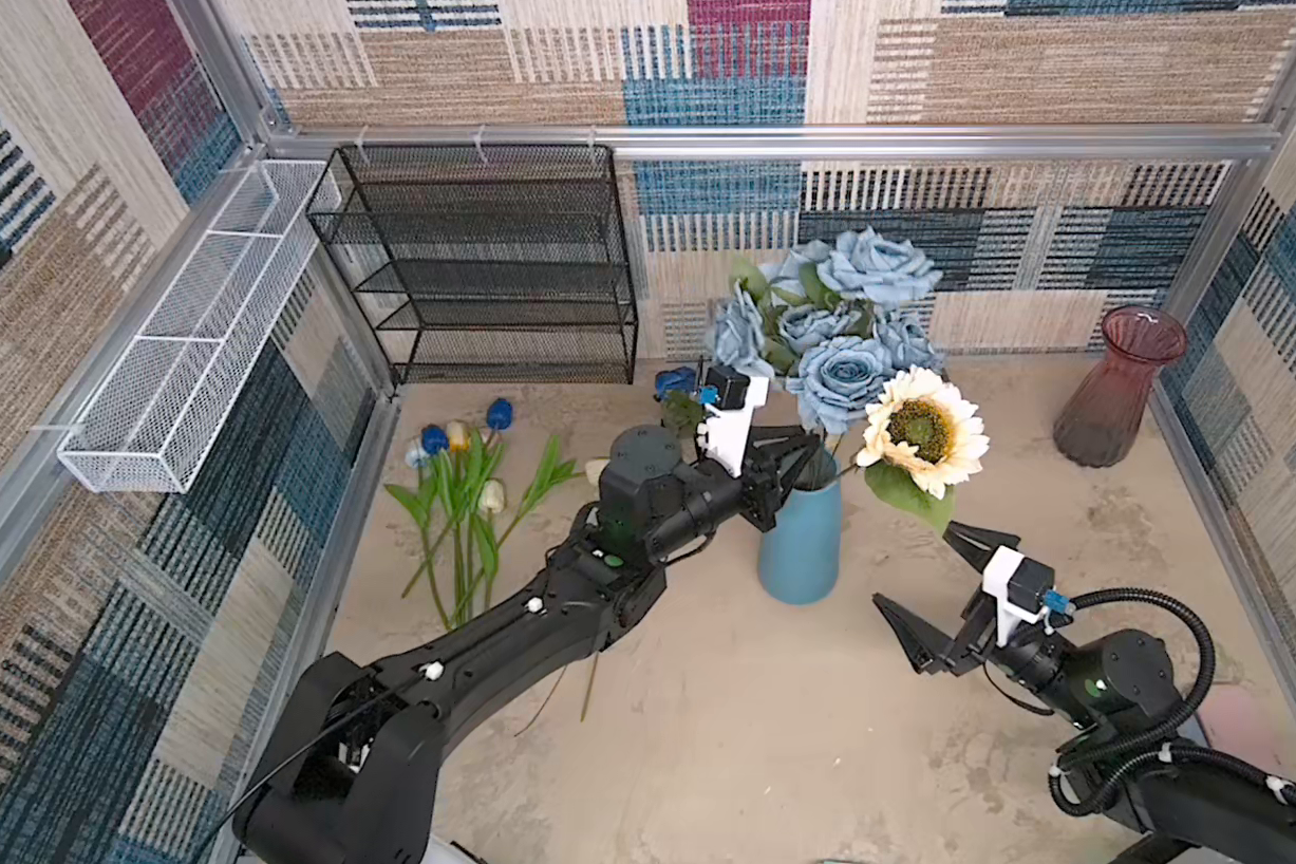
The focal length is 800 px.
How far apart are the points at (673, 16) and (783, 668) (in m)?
0.74
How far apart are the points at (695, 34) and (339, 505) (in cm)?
78.5
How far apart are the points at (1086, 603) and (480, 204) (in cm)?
86.9
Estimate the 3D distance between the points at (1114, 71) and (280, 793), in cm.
106.4
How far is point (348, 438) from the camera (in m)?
1.17
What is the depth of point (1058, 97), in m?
0.96
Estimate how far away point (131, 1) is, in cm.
76.6
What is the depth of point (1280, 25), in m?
0.91
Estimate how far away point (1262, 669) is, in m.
0.93
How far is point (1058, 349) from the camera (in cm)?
129.2
